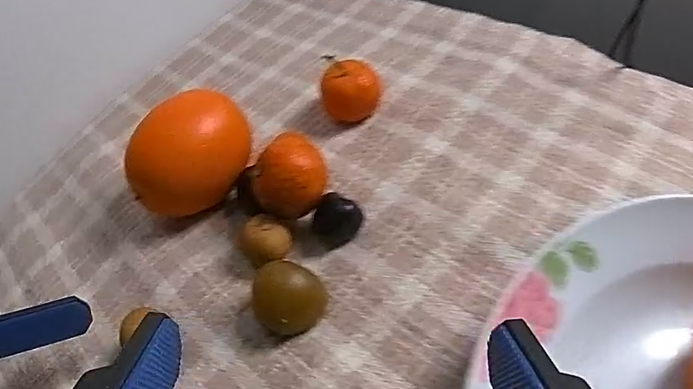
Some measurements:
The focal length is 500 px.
Q: If a hand at the photo's centre retreats from the flowered plate located at (617, 294), does it go left or right?
A: left
Q: Would shoving the orange located at (185, 155) rightward bring it closer to the middle of the picture?
A: yes
